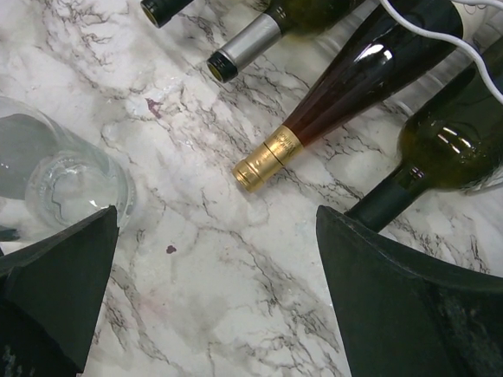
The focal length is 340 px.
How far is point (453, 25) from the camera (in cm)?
27.1
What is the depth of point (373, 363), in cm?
9.1
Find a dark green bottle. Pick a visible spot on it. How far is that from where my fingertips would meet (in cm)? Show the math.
Where the fingertips would meet: at (215, 216), depth ~ 14.9 cm
Dark green bottle: at (452, 140), depth ~ 25.2 cm
Ahead = object depth - fingertip depth = 25.2 - 14.9 = 10.3 cm
Right of the fingertips ~ 17.4 cm
Down from the fingertips ~ -4.2 cm
Total distance = sqrt(ahead**2 + right**2 + down**2) = sqrt(10.3**2 + 17.4**2 + (-4.2)**2) = 20.7 cm
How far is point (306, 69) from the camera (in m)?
0.349
